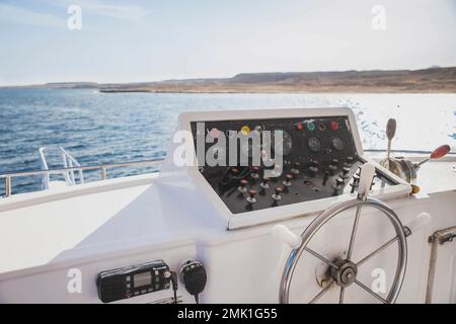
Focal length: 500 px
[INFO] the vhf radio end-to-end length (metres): 0.17
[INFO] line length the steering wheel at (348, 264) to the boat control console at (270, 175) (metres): 0.34
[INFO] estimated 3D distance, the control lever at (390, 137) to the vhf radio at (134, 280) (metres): 0.96
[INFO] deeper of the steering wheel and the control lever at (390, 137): control lever
